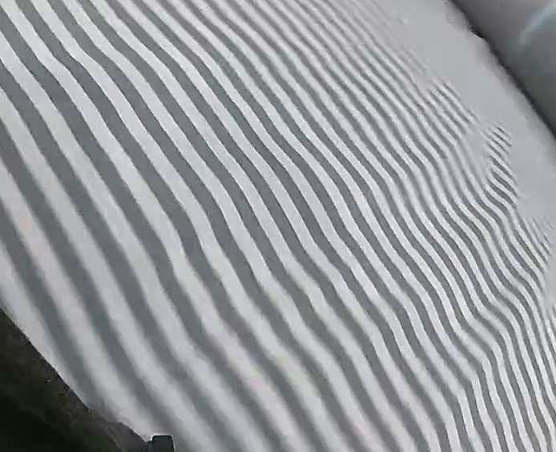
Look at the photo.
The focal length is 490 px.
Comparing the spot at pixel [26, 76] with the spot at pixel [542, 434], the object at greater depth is the spot at pixel [542, 434].
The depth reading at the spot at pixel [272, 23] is 34.5 cm.
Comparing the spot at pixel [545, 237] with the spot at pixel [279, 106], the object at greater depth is the spot at pixel [545, 237].
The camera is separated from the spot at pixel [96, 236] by 20.0 cm.
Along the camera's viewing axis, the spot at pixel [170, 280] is 20.8 cm out.
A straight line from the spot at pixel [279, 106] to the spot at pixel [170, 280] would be 14.2 cm long.
